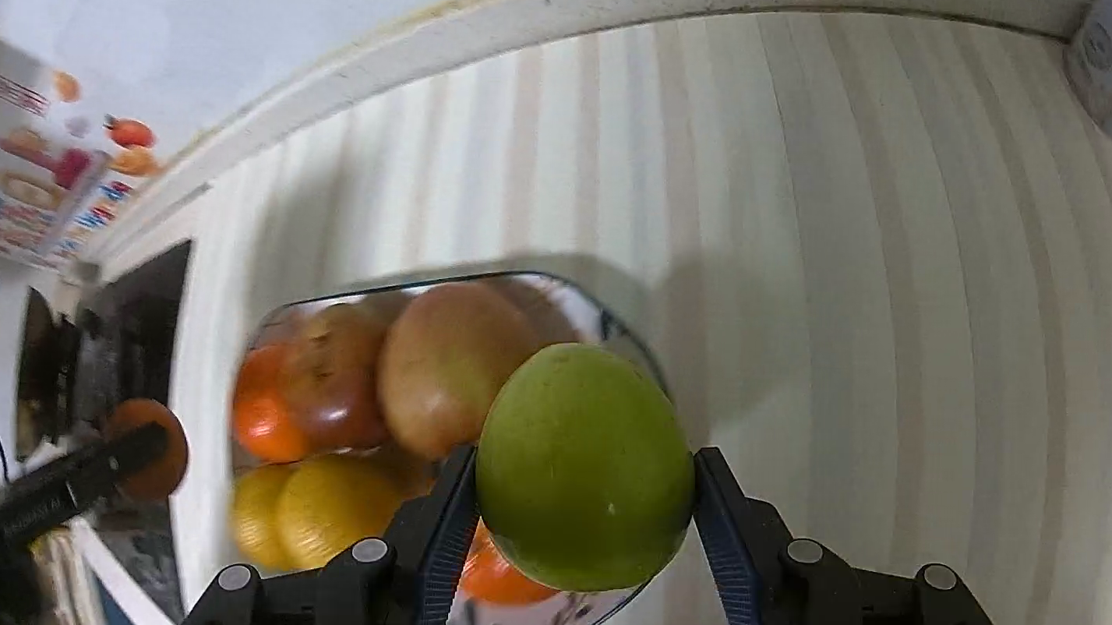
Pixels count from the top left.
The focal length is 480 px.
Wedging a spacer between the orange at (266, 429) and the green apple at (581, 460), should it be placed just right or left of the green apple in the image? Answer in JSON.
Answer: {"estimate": "left"}
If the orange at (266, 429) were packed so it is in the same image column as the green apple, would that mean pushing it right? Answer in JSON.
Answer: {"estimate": "yes"}
